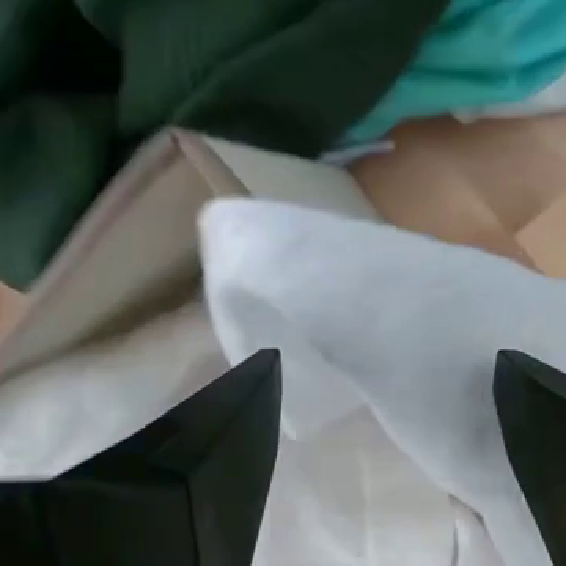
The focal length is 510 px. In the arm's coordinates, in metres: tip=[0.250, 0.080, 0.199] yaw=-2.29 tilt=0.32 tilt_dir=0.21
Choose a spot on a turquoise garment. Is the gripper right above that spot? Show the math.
Turquoise garment: at (505, 44)
Going straight down, the gripper lands at: (398, 358)
Error right in the picture: about 0.025 m
Error up in the picture: about 0.103 m
Picture right, in the arm's axes = (cos(yaw), sin(yaw)) = (cos(-2.29), sin(-2.29)) = (-0.659, -0.752)
Picture up, in the arm's axes = (-sin(yaw), cos(yaw)) = (0.752, -0.659)
Move = error right * picture right + error up * picture up = 0.025 * (-0.659, -0.752) + 0.103 * (0.752, -0.659) = (0.061, -0.087) m
Goal = tip + move = (0.250, 0.080) + (0.061, -0.087) = (0.311, -0.007) m
Length of the move = sqrt(0.061^2 + (-0.087)^2) = 0.106 m
Lined up (within 0.02 m)? 0.106 >= 0.02, so no
